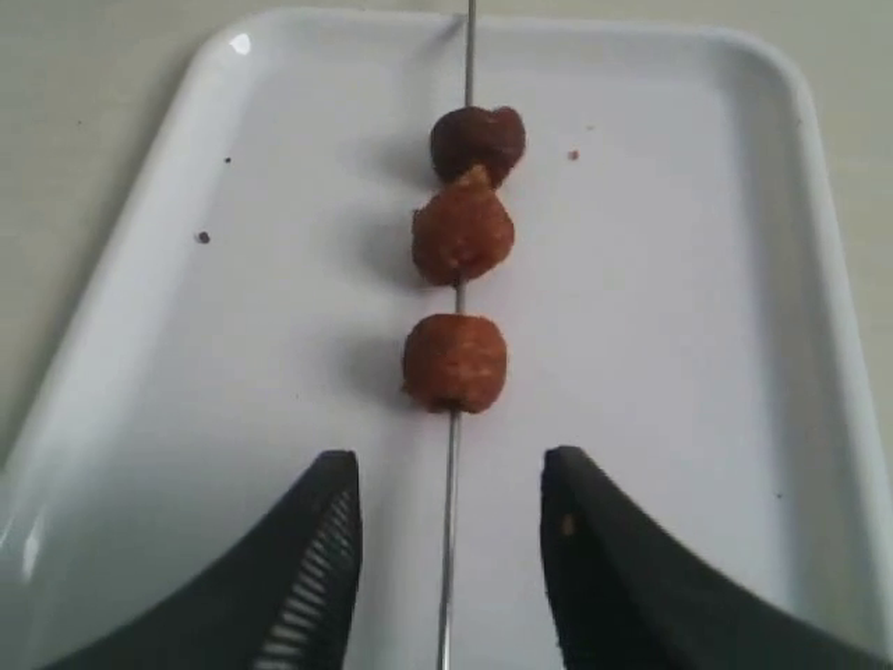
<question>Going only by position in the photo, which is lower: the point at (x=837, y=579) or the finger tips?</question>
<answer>the point at (x=837, y=579)</answer>
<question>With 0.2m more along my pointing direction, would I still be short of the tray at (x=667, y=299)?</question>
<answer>no</answer>
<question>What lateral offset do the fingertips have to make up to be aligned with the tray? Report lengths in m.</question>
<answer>right: 0.059m</answer>
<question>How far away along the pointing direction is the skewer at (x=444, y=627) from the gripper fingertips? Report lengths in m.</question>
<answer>0.009m</answer>
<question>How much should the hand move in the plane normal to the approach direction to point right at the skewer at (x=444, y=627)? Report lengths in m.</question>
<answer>left: 0.002m, down: 0.038m</answer>
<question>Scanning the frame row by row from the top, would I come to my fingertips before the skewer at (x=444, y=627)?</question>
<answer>yes</answer>
